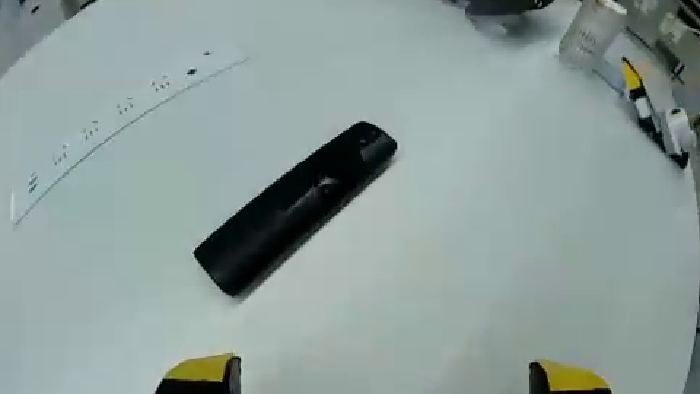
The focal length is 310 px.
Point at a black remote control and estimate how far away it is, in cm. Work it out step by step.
Position in the image: (296, 209)
Edge pixels: (276, 179), (319, 228)
Apparent span = √((319 - 276)² + (228 - 179)²) = 65 px
Physical span ≈ 4.0 cm
Depth = focal length · physical span / apparent span = 310 · 4.0 / 65 = 19.1 cm
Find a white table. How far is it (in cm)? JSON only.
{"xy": [489, 213], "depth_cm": 21.8}
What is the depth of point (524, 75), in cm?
34.8
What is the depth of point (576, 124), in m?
0.321
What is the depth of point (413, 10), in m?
0.377
